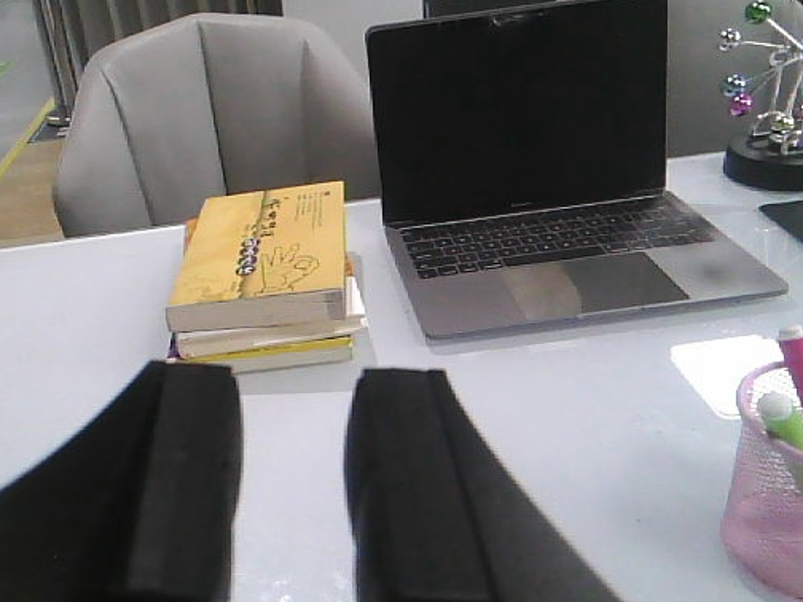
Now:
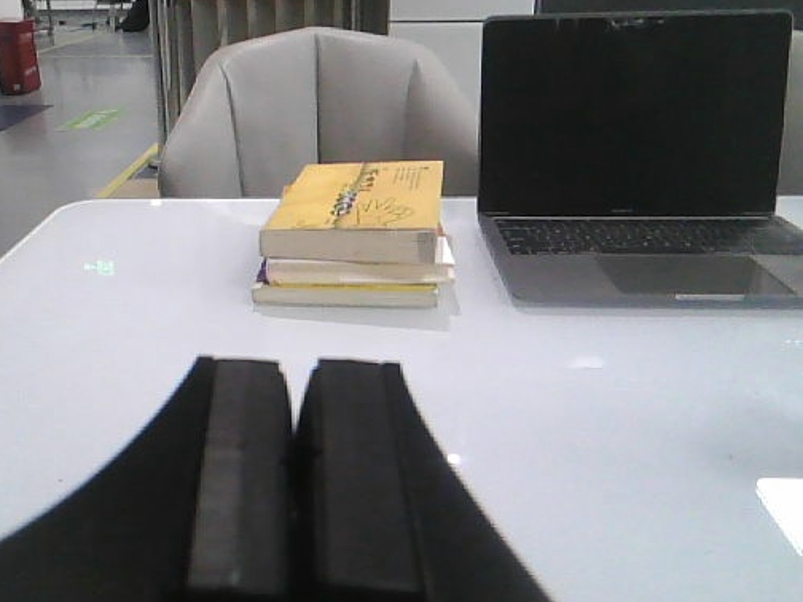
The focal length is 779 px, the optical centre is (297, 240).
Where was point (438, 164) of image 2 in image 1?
[339, 186]
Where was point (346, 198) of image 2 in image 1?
[250, 248]
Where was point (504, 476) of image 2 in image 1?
hidden
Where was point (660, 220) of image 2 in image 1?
[558, 212]
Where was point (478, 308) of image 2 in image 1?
[393, 352]
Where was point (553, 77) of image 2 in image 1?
[442, 82]
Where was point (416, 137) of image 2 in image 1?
[315, 124]
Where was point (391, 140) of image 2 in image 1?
[290, 129]
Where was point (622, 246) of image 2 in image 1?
[524, 252]
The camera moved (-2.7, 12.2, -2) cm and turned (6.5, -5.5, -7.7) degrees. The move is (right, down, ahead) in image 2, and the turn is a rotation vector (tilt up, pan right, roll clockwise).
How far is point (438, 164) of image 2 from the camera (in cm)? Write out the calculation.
Match in image 1: (339, 186)
Lens distortion: small
With the camera's turn undone = (339, 186) rotated by (-6.5, 5.5, 7.7) degrees = (415, 285)
Parallax in y = 285 − 164 = 121 px
Pixels from centre = 285 − 240 = 45 px
Depth = (focal length × move down − pixels from centre × move ahead) ÷ parallax = (779 × 12.2 − 45 × (-2)) ÷ 121 = (9503.8 − (-90)) ÷ 121 = 9593.8 ÷ 121 = 79.3 cm
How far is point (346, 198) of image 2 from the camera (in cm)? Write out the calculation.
Match in image 1: (250, 248)
Lens distortion: small
With the camera's turn undone = (250, 248) rotated by (-6.5, 5.5, 7.7) degrees = (318, 335)
Parallax in y = 335 − 198 = 137 px
Pixels from centre = 335 − 240 = 95 px
Depth = (focal length × move down − pixels from centre × move ahead) ÷ parallax = (779 × 12.2 − 95 × (-2)) ÷ 137 = (9503.8 − (-190)) ÷ 137 = 9693.8 ÷ 137 = 70.8 cm
